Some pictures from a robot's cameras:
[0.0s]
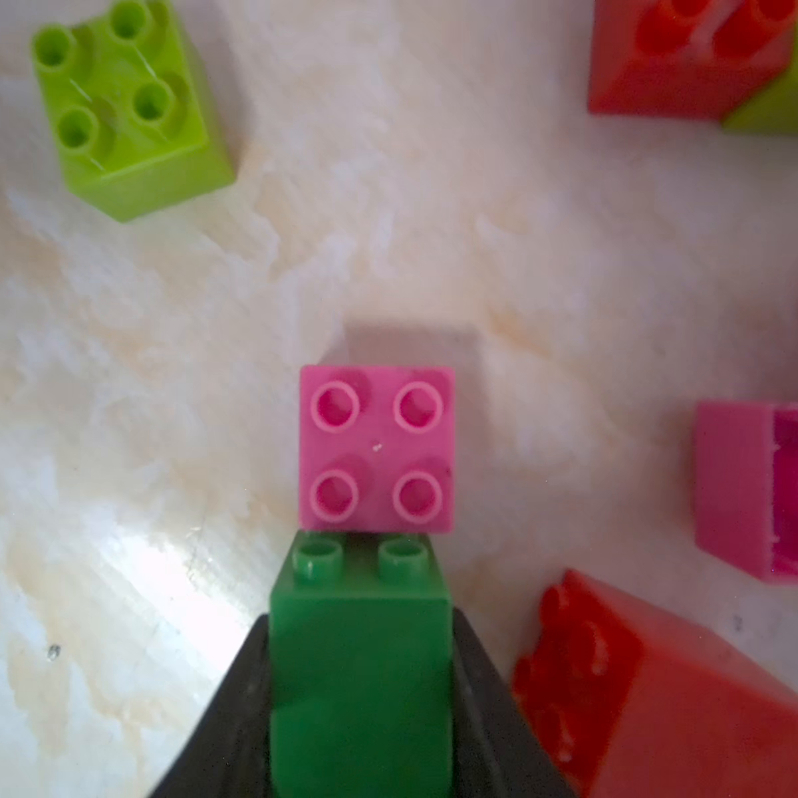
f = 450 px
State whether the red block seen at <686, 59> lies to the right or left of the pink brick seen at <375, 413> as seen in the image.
Right
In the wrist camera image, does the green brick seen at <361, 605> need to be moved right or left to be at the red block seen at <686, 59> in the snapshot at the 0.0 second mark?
Right
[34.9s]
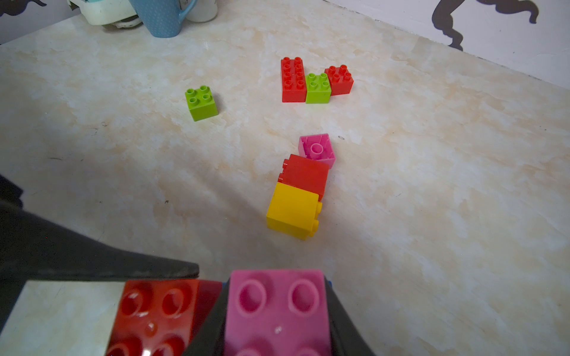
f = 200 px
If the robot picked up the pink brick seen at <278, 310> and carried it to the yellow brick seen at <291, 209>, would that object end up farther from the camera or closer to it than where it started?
Farther
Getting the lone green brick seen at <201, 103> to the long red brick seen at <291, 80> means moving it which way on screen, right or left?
Right
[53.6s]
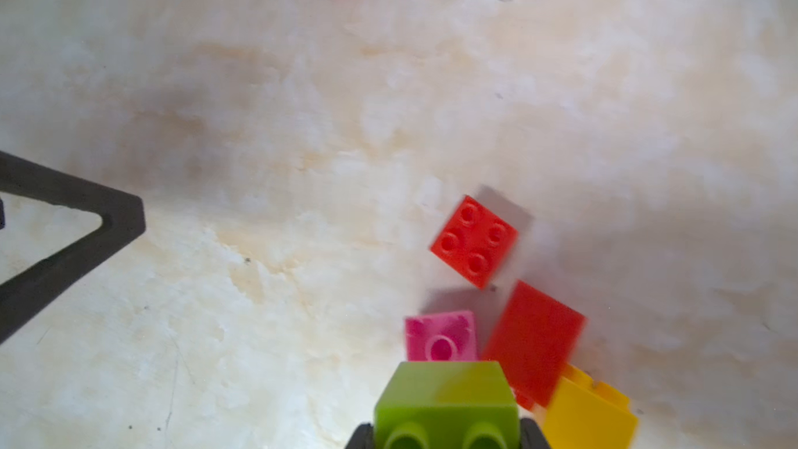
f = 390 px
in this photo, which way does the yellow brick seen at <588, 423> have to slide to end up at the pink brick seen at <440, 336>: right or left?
Left
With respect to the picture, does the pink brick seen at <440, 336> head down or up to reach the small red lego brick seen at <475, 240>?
Up
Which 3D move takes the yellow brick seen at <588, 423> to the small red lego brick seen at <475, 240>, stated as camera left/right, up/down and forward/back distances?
Left by 4.2cm, up by 6.6cm and forward by 3.5cm
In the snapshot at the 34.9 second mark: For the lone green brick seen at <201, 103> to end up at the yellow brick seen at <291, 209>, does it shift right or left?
Right
